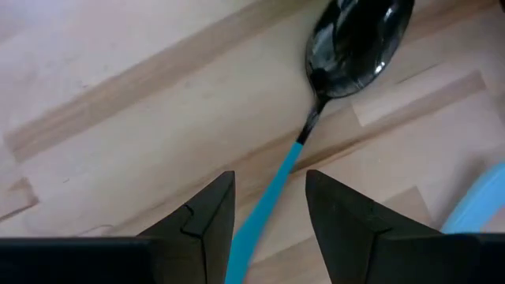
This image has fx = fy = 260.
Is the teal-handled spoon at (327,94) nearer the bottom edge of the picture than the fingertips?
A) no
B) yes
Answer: A) no
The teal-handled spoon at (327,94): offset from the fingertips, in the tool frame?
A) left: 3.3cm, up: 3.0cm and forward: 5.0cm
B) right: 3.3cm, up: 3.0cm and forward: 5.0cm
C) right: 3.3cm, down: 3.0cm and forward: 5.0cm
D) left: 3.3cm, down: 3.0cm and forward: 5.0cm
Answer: B) right: 3.3cm, up: 3.0cm and forward: 5.0cm
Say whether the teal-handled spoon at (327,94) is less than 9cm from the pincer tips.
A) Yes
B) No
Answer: A) Yes
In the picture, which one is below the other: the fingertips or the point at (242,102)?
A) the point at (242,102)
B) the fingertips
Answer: B) the fingertips
